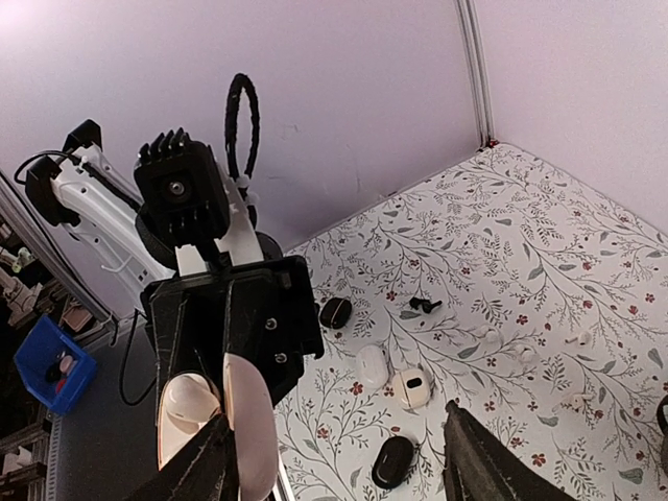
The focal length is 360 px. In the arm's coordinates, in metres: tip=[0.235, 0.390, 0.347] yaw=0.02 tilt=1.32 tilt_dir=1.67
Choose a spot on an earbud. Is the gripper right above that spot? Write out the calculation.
Earbud: at (191, 402)
Going straight down, the gripper lands: below the image
Offset right in the image ≈ -0.044 m
Offset up in the image ≈ 0.008 m
Image right, in the arm's axes = (cos(yaw), sin(yaw)) = (cos(0.02), sin(0.02)) = (1.000, 0.020)
Image up, in the arm's axes = (-sin(yaw), cos(yaw)) = (-0.020, 1.000)
Move = offset right × image right + offset up × image up = -0.044 × (1.000, 0.020) + 0.008 × (-0.020, 1.000) = (-0.044, 0.007) m
New position = tip + move = (0.235, 0.390) + (-0.044, 0.007) = (0.191, 0.397) m
Distance to move = √((-0.044)² + 0.007²) = 0.045 m
Lined up (within 0.02 m)? 0.045 ≥ 0.02, so no
